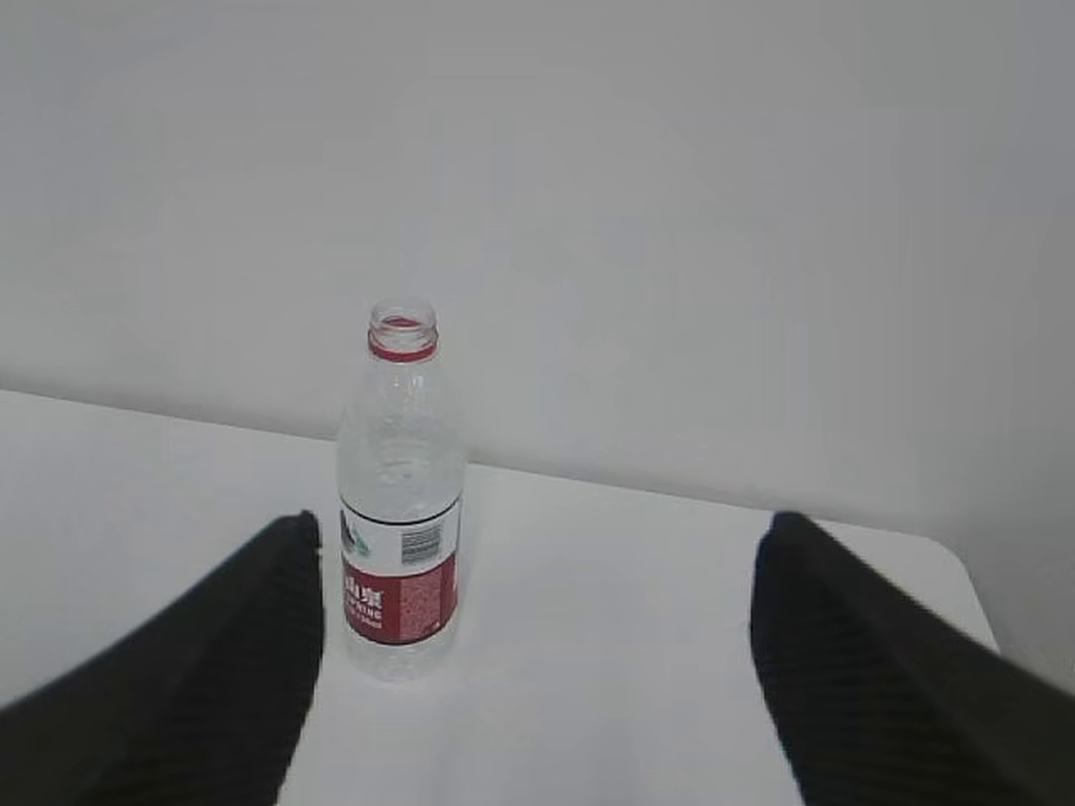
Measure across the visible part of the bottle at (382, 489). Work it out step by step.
Actual span ≈ 5.9 cm
Edges: (340, 489), (461, 489)
Span in pixels = 461 - 340 = 121 px
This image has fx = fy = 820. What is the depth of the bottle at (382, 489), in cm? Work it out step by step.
Depth = focal length * actual span / span in pixels = 820 * 5.9 / 121 = 40.0 cm
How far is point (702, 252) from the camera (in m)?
0.53
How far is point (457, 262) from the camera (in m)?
0.56
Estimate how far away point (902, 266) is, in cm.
51.6
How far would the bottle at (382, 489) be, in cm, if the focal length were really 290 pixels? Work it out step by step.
Depth = focal length * actual span / span in pixels = 290 * 5.9 / 121 = 14.1 cm
